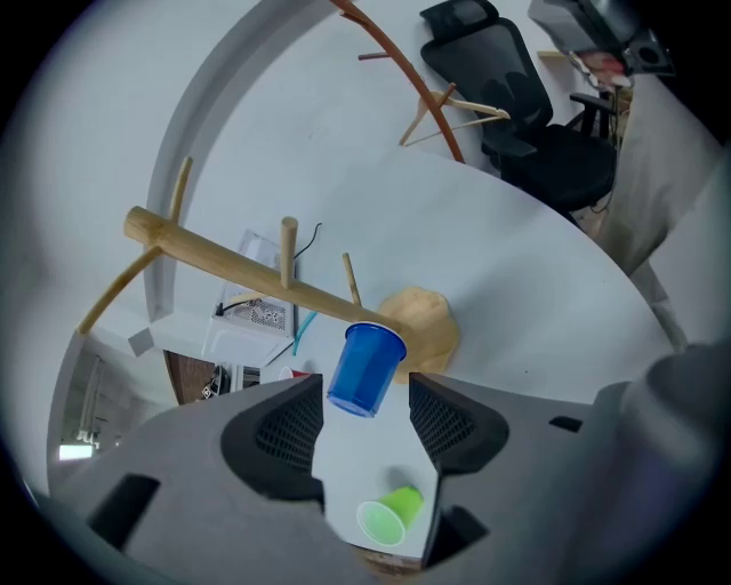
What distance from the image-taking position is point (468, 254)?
25.0 cm

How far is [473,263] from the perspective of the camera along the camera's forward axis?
0.240 metres

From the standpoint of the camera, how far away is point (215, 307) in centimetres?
34.8

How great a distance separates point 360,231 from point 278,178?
50.3 centimetres

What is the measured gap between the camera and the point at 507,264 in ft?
0.667

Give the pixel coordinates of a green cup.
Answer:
(391, 518)

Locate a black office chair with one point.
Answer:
(524,103)

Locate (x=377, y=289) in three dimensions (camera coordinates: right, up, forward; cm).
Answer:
(2.5, 0.1, 35.9)

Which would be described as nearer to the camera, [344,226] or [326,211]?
[344,226]

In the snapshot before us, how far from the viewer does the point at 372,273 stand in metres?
0.388

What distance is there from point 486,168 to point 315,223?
0.966m

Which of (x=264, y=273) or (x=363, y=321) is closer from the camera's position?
(x=264, y=273)

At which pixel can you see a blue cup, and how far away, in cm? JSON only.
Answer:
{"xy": [367, 369], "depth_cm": 14.4}

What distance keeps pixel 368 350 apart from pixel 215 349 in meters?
0.554

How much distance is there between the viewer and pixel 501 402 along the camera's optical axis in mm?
49

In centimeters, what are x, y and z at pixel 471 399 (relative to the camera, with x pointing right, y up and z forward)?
(4.2, -4.4, 5.7)

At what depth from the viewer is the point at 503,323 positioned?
0.611ft

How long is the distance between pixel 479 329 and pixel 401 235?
9.77 inches

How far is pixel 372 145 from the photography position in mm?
623

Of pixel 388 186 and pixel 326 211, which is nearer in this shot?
pixel 388 186
